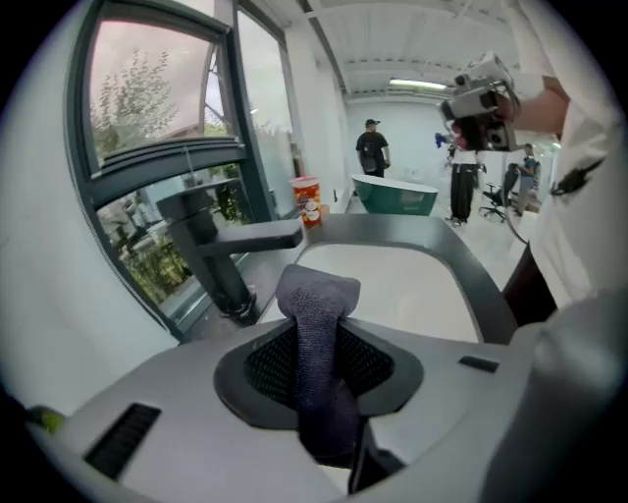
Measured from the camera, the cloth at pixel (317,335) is 0.10 meters away.
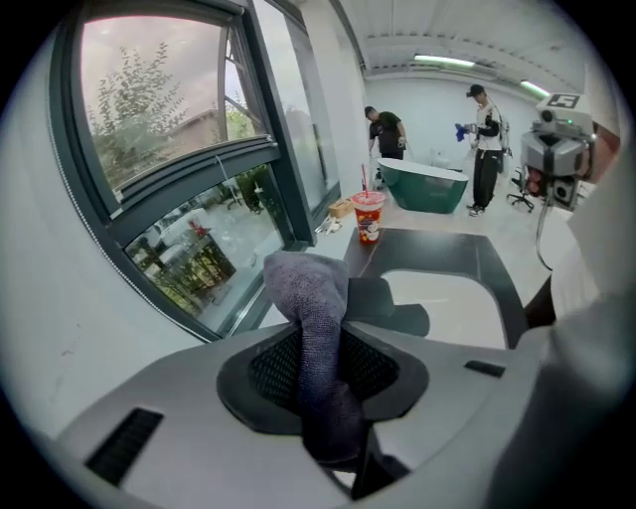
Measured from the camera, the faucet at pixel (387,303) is 0.12 meters away.
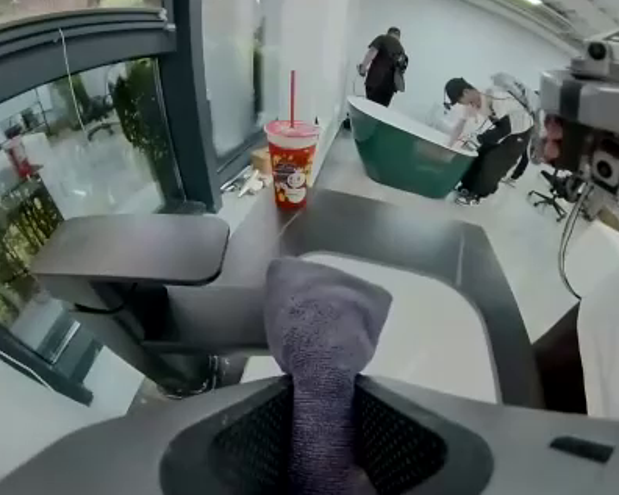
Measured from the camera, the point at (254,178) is 1.12 meters away.
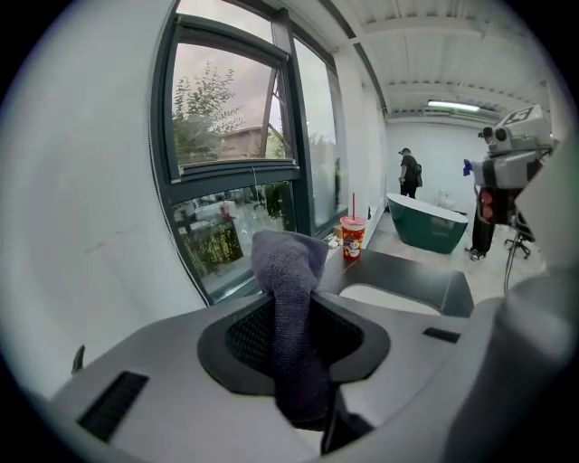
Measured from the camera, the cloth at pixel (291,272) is 0.10 meters away.
